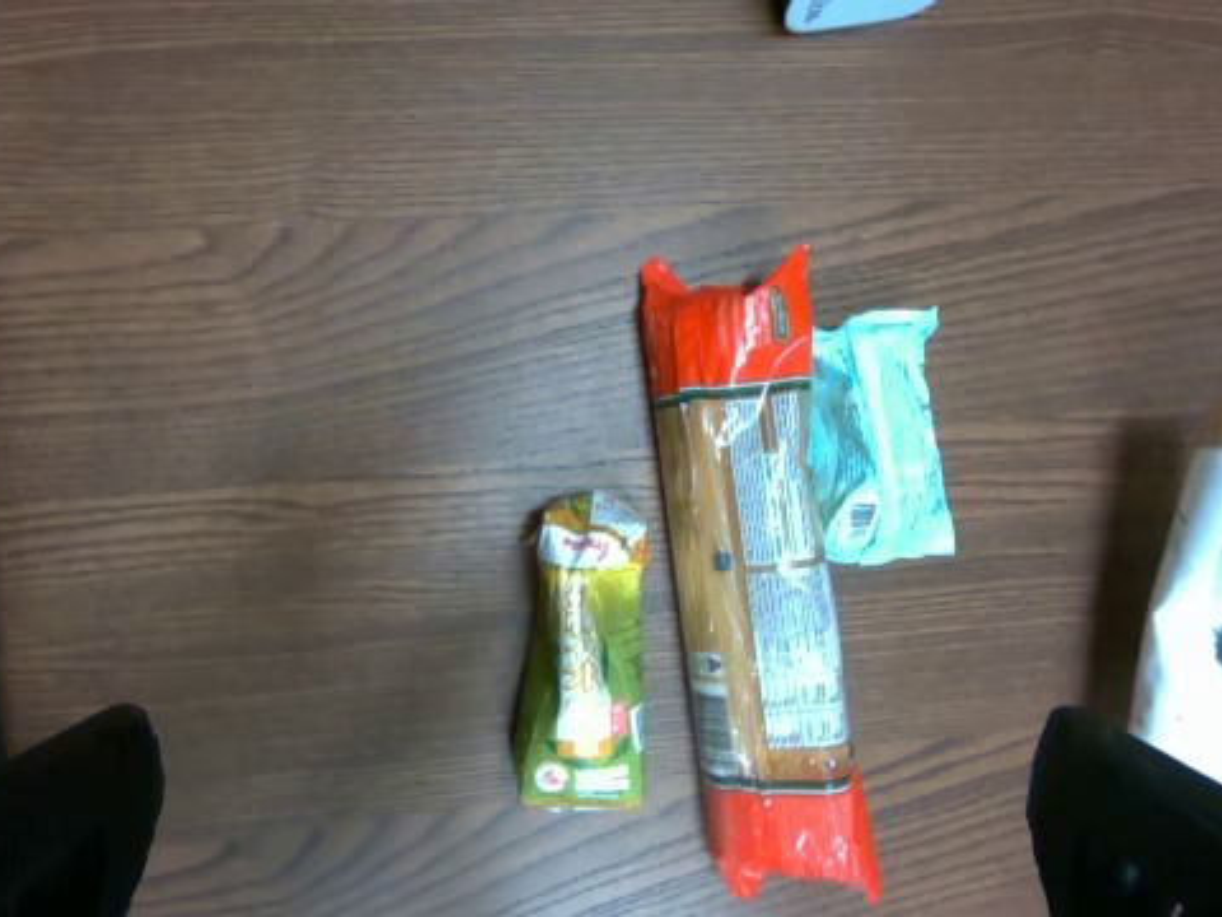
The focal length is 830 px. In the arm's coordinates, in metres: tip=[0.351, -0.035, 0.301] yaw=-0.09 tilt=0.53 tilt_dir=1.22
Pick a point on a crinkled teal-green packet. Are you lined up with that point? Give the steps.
Crinkled teal-green packet: pixel (874, 449)
Going straight down, the gripper lands at: (484, 566)
Offset right in the image ≈ 0.184 m
Offset up in the image ≈ 0.058 m
Image right, in the arm's axes = (cos(yaw), sin(yaw)) = (cos(-0.09), sin(-0.09)) = (0.996, -0.090)
Image up, in the arm's axes = (-sin(yaw), cos(yaw)) = (0.090, 0.996)
Move = offset right × image right + offset up × image up = 0.184 × (0.996, -0.090) + 0.058 × (0.090, 0.996) = (0.188, 0.041) m
Goal = tip + move = (0.351, -0.035) + (0.188, 0.041) = (0.539, 0.006) m
Distance to move = √(0.188² + 0.041²) = 0.192 m
Lined up (within 0.02 m)? 0.192 ≥ 0.02, so no
